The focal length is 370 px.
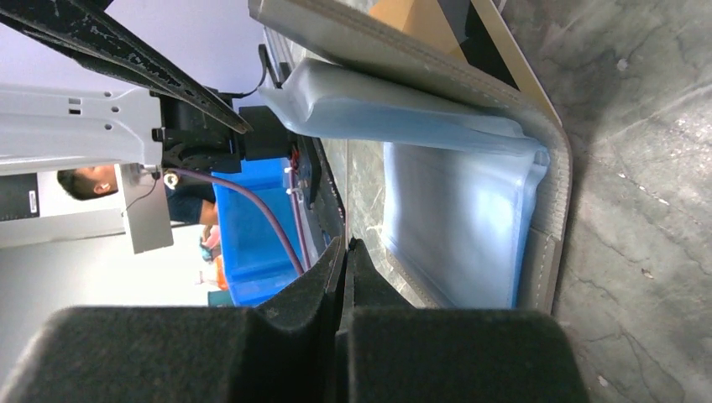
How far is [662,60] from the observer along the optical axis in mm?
69

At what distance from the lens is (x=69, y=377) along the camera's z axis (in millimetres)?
29

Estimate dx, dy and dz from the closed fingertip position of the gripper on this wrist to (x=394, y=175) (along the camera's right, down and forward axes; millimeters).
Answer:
(22, -32, 43)

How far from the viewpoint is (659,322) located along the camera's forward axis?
76 mm

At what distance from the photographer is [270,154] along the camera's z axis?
421 millimetres

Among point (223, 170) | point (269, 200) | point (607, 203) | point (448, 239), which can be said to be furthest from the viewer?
point (269, 200)

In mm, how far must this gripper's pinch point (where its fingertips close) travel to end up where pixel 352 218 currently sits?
137

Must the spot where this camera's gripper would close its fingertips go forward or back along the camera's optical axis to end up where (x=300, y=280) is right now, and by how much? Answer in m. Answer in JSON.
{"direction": "back", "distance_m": 0.052}

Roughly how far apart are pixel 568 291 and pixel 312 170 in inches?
11.40

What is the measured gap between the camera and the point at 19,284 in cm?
261.4

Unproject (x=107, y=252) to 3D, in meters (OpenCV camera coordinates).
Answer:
(-1.990, 0.410, 2.819)

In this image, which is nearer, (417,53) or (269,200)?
(417,53)

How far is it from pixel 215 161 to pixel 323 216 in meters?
0.133

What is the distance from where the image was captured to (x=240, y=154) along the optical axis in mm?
405

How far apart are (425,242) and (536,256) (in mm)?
68

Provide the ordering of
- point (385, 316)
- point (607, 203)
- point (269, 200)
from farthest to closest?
1. point (269, 200)
2. point (607, 203)
3. point (385, 316)

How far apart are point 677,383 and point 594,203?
0.040m

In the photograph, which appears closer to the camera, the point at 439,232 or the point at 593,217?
the point at 593,217

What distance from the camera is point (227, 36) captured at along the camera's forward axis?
2.028 ft

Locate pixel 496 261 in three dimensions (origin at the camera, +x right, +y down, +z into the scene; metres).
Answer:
(0.044, 0.020, 0.119)

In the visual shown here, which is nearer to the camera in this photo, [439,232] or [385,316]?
[385,316]

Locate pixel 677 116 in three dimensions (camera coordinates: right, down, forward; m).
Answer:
(0.059, -0.016, 0.068)

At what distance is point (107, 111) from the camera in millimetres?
341

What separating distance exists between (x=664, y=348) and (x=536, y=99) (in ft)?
0.212

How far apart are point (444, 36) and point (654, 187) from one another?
0.089 meters

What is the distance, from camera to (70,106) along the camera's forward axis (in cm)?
32.9

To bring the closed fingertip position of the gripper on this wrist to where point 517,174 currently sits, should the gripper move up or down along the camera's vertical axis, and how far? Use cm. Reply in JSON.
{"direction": "up", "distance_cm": 2.6}
